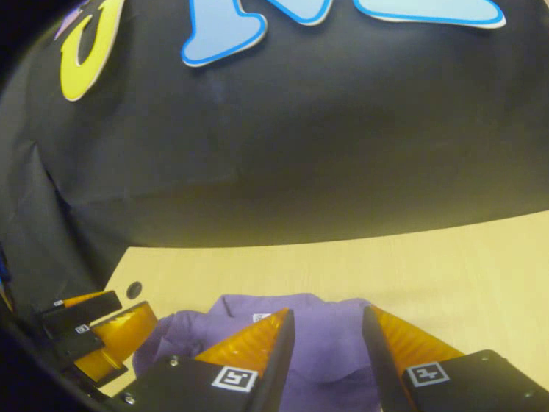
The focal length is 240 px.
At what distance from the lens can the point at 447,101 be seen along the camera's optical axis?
7.53 inches

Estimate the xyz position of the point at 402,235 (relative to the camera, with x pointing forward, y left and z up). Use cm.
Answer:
(36.7, -22.2, -5.9)

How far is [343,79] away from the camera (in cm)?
21.6

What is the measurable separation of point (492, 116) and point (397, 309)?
0.322 meters

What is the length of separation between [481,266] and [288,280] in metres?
0.321

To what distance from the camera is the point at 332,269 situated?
36.5 centimetres

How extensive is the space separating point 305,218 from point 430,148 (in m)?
0.230

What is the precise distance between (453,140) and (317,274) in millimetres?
307

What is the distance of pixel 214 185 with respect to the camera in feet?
1.244

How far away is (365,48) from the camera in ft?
0.595

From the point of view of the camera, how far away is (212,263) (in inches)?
18.51

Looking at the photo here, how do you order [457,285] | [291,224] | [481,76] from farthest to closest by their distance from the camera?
[291,224]
[457,285]
[481,76]

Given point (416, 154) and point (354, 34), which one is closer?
point (354, 34)

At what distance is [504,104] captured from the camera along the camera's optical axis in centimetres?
15.8

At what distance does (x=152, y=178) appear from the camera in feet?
1.295

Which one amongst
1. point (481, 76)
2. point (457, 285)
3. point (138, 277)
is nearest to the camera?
point (481, 76)

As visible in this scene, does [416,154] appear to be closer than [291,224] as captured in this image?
Yes

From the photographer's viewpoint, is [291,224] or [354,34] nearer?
[354,34]

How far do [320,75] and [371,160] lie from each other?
13.9 cm

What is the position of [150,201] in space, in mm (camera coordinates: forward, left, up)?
(445, 261, 12)

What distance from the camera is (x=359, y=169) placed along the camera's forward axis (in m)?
0.296

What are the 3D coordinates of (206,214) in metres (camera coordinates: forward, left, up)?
(0.437, 0.131, -0.017)

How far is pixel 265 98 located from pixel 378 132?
14.4 cm
